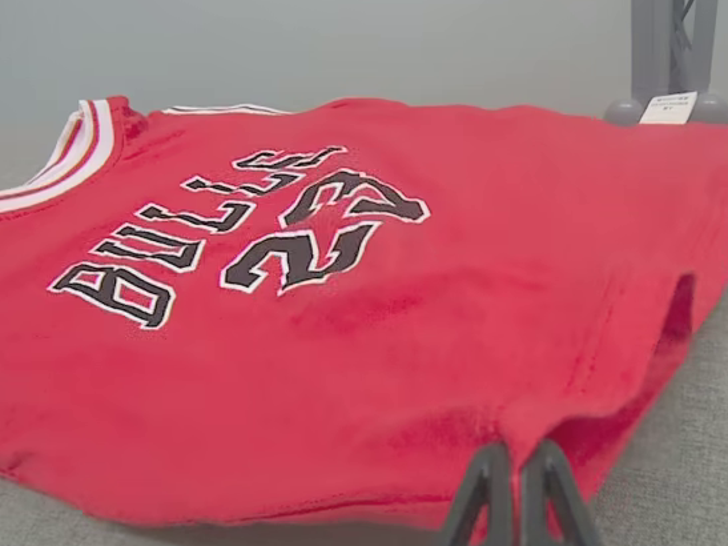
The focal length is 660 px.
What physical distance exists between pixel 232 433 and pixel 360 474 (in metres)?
0.053

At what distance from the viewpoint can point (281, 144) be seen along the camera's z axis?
400 mm

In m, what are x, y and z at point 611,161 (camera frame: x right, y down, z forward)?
(0.114, -0.052, 0.298)

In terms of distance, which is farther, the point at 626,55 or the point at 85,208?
the point at 626,55

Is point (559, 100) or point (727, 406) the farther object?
point (559, 100)

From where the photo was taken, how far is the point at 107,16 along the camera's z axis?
0.766 metres

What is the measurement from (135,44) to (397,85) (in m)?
0.289

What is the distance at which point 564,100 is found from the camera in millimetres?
611

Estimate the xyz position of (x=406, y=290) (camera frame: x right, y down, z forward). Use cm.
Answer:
(1.6, 0.7, 24.4)

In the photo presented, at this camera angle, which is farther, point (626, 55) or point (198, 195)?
point (626, 55)

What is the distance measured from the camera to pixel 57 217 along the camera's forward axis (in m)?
0.373

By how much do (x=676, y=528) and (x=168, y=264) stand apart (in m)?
0.233

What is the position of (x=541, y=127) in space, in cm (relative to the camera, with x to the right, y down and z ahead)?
(9.3, -7.7, 34.6)

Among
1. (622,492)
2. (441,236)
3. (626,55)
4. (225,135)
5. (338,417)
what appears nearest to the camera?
(622,492)

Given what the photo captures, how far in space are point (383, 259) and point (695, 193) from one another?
133 millimetres

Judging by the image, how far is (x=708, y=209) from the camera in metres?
0.249

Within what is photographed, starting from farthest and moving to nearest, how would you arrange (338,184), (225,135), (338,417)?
1. (225,135)
2. (338,184)
3. (338,417)

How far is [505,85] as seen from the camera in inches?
24.75

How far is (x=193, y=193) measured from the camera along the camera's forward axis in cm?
36.0

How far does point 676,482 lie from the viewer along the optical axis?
0.562ft

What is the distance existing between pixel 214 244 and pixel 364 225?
68 mm

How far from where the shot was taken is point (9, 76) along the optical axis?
878mm

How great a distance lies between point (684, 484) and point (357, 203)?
0.191m
